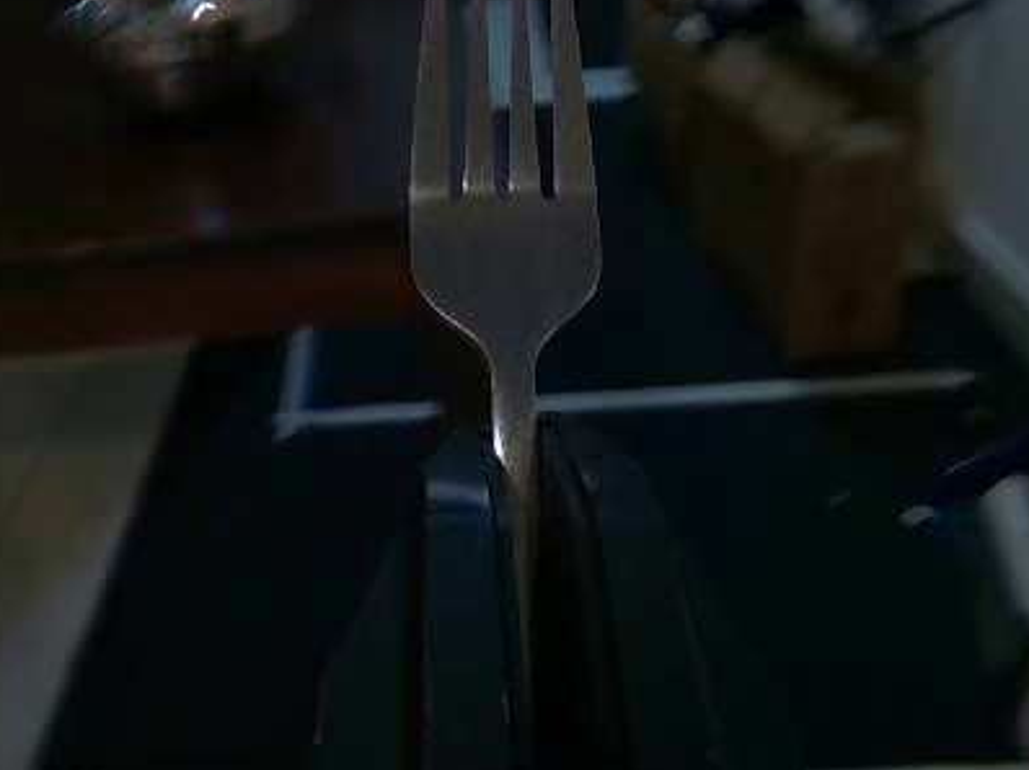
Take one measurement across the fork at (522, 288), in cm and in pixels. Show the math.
True size ≈ 2.0 cm
Edges: (420, 288), (595, 288)
Apparent size = 595 − 420 = 175 px
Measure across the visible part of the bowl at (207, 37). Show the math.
True size ≈ 12.6 cm
Edges: (93, 64), (297, 17)
Apparent size = √((297 − 93)² + (64 − 17)²) = 209 px
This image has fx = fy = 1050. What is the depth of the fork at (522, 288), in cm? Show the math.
Distance = focal length × true size / apparent size = 1050 × 2.0 / 175 = 12.0 cm
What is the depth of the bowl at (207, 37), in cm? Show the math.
Distance = focal length × true size / apparent size = 1050 × 12.6 / 209 = 63.3 cm
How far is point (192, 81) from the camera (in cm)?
62.5
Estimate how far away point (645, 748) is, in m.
0.07
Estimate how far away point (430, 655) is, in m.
0.07
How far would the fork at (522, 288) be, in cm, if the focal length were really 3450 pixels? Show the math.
Distance = focal length × true size / apparent size = 3450 × 2.0 / 175 = 39.4 cm
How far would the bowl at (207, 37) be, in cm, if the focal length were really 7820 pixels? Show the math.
Distance = focal length × true size / apparent size = 7820 × 12.6 / 209 = 471.4 cm
